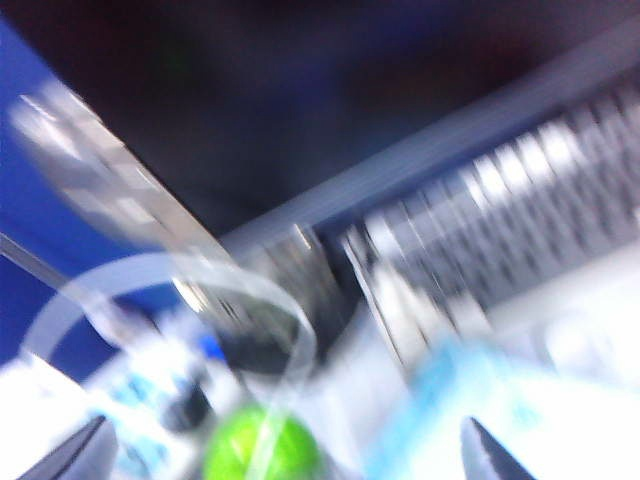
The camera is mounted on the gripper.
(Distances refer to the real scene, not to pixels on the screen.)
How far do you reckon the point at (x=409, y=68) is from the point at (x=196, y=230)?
Best guess: 17.7cm.
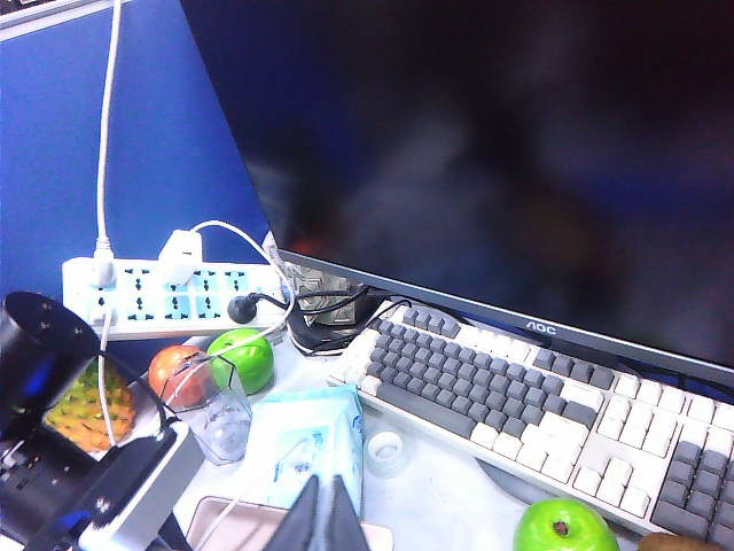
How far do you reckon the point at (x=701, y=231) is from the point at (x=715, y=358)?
Best guess: 9.8cm.
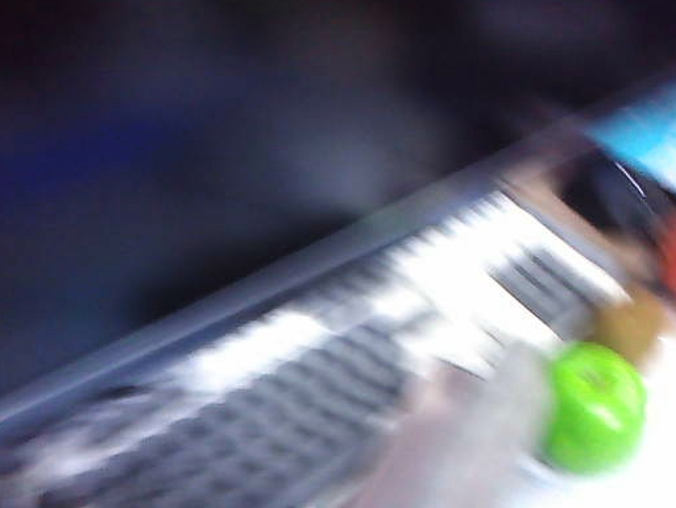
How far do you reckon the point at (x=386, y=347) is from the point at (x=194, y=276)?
Best guess: 20.4cm.
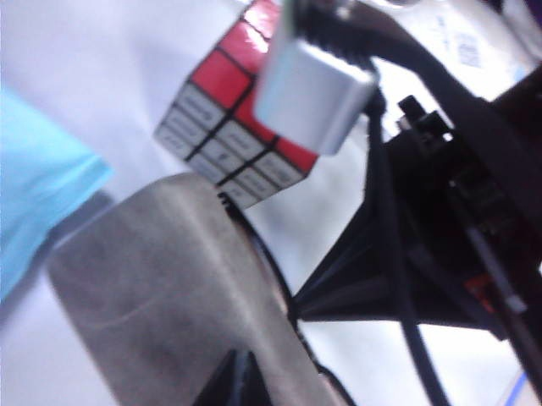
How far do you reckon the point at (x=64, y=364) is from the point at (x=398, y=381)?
Best guess: 16.5cm.
